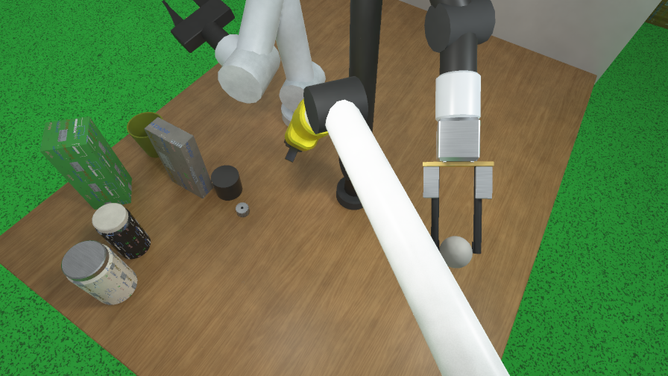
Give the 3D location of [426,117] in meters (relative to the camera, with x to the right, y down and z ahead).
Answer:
(0.257, -0.197, 1.067)

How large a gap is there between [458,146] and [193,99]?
2.674 feet

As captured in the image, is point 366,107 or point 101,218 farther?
point 101,218

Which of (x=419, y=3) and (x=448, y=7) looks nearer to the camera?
(x=448, y=7)

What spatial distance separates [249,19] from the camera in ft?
2.325

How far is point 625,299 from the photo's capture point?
162.4cm

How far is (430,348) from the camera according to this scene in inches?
12.40

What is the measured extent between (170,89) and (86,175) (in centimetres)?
157.6

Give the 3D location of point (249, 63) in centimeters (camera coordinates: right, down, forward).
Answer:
(-15.5, -22.8, 70.0)

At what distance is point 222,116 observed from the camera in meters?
1.029

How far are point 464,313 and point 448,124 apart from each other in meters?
0.260

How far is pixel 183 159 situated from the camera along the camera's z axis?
76.3 cm

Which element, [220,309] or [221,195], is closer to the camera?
[220,309]

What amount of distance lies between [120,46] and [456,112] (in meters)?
2.506

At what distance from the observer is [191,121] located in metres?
1.014

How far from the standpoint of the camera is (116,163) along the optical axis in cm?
82.5

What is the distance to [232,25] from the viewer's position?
2.530 metres
